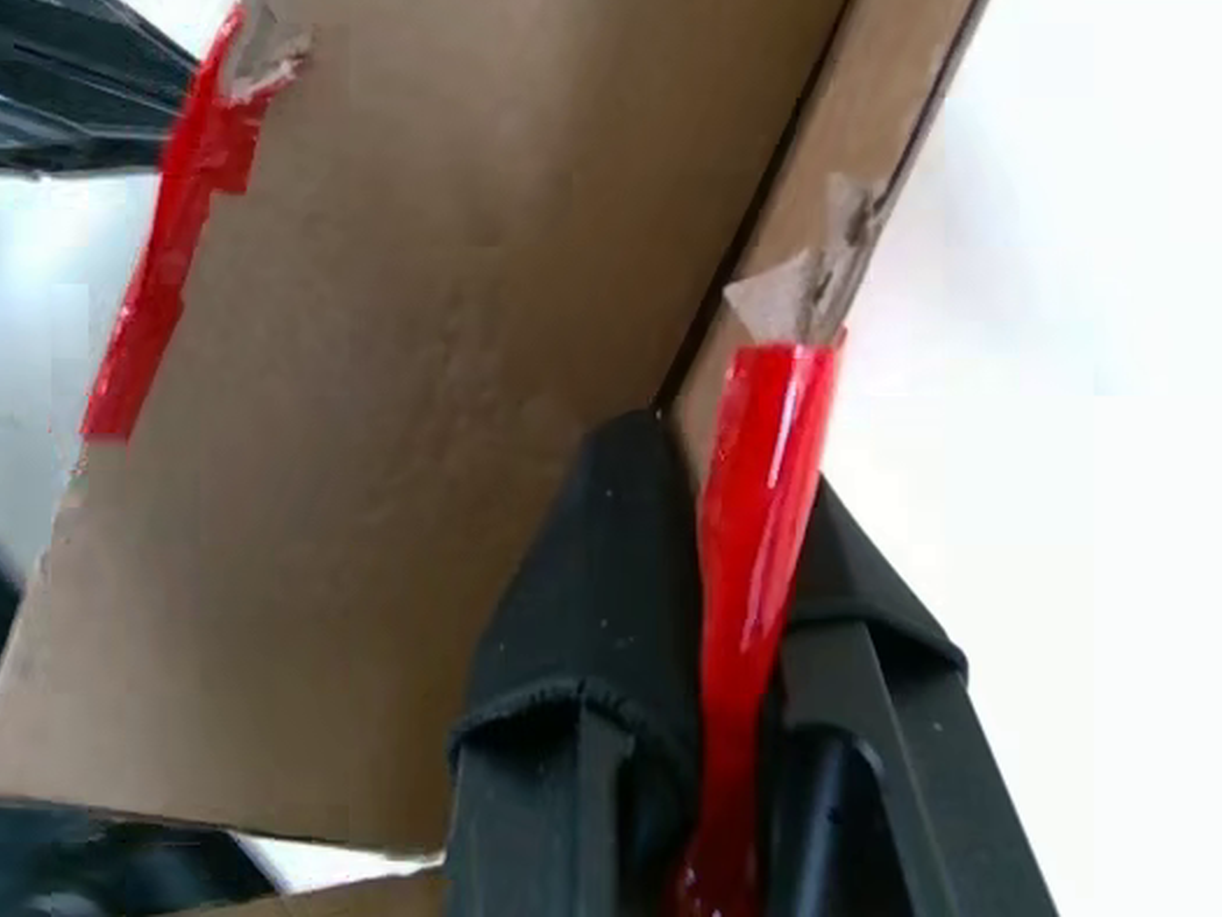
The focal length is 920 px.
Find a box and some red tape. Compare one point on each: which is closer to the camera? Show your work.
Box: pixel (617, 33), depth: about 10.4 cm
Red tape: pixel (215, 136), depth: about 7.5 cm
Comparison: 7.5 < 10.4
Answer: red tape
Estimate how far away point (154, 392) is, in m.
0.08
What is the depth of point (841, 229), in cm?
6.3
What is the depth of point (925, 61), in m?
0.06
